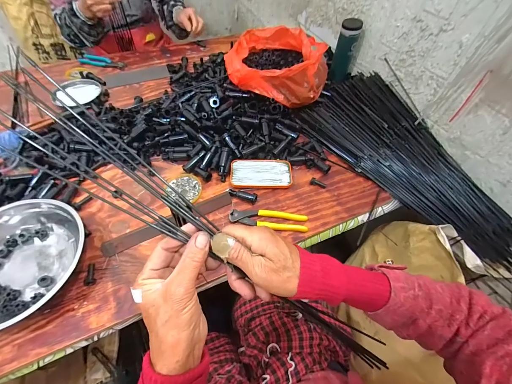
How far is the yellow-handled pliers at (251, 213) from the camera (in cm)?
51.8
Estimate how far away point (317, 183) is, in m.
0.579
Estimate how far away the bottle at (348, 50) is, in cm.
77.6
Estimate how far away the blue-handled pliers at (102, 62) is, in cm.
84.6
